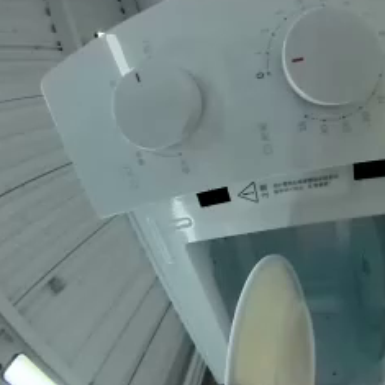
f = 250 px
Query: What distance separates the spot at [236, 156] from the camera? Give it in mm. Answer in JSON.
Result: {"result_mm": 121}
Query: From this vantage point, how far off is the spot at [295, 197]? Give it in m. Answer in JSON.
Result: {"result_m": 0.145}
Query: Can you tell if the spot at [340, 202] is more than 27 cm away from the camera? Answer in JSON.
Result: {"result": false}
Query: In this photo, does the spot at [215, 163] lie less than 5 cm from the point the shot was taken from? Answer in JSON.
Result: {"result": false}
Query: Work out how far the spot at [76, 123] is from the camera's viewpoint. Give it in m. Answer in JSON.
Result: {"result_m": 0.147}
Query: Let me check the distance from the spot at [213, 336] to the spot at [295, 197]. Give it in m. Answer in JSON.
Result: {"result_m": 0.156}
